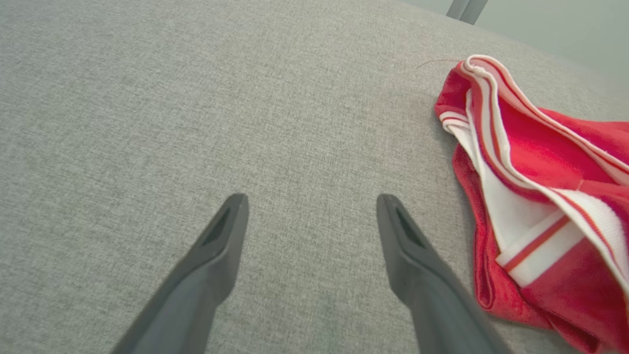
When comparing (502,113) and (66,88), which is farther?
(502,113)

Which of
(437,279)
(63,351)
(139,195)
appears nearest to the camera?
(437,279)

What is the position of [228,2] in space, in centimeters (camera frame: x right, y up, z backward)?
(-7.3, 15.0, -27.6)

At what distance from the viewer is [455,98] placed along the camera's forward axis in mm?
213

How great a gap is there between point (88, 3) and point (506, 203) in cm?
31.2

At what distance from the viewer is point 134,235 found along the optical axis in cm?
13.7

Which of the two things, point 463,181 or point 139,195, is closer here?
point 139,195

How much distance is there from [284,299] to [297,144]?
8.5 cm

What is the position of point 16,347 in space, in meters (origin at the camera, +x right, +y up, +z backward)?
(-0.108, -0.062, -0.108)

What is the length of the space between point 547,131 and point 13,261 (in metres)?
0.28

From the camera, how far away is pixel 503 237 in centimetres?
15.7

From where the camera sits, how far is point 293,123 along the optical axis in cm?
19.3

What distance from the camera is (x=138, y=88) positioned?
0.610 feet

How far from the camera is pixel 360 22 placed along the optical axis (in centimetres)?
30.3

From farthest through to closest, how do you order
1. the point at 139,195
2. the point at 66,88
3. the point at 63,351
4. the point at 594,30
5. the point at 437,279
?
the point at 594,30, the point at 66,88, the point at 139,195, the point at 63,351, the point at 437,279

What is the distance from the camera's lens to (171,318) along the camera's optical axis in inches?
2.48

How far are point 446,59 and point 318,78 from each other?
0.13 metres

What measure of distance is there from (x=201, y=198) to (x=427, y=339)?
0.385ft

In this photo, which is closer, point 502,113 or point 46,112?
point 46,112

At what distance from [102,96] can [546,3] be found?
0.83m

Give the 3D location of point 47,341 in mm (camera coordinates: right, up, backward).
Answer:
(-98, -61, -111)

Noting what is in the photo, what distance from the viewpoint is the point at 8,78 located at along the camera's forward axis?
0.568ft

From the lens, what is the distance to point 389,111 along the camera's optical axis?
22.0 centimetres
